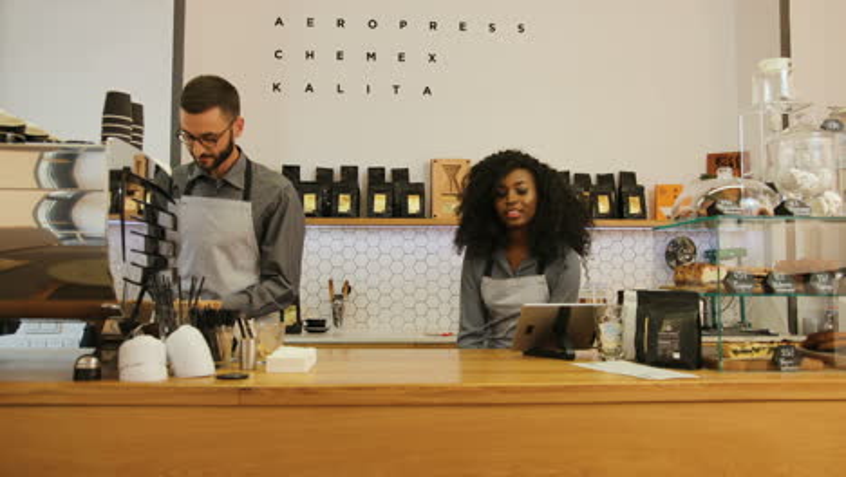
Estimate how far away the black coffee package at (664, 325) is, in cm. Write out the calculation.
Edge pixels: (668, 290), (668, 368)
Actual span ≈ 18.1 cm
Apparent span = 368 - 290 = 78 px
Focal length ≈ 710 px
Distance from the camera = focal length * actual span / apparent span = 710 * 18.1 / 78 = 164.8 cm
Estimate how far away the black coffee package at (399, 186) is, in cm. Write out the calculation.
Edge pixels: (400, 168), (400, 216)
Actual span ≈ 26.7 cm
Apparent span = 216 - 168 = 48 px
Distance from the camera = focal length * actual span / apparent span = 710 * 26.7 / 48 = 394.9 cm
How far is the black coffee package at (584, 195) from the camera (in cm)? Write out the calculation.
Edge pixels: (589, 173), (589, 215)
Actual span ≈ 23.4 cm
Apparent span = 215 - 173 = 42 px
Distance from the camera = focal length * actual span / apparent span = 710 * 23.4 / 42 = 395.6 cm
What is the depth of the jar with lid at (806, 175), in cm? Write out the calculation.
Edge pixels: (808, 123), (808, 215)
Actual span ≈ 22.9 cm
Apparent span = 215 - 123 = 92 px
Distance from the camera = focal length * actual span / apparent span = 710 * 22.9 / 92 = 176.7 cm
